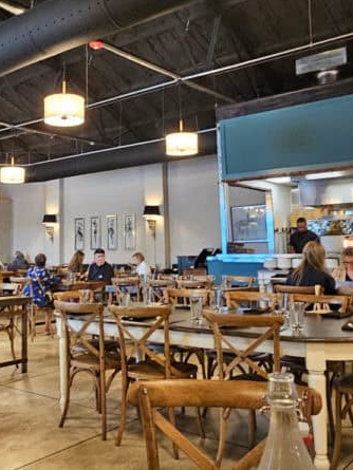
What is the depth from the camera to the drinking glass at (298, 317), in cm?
319.5
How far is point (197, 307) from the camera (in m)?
3.797
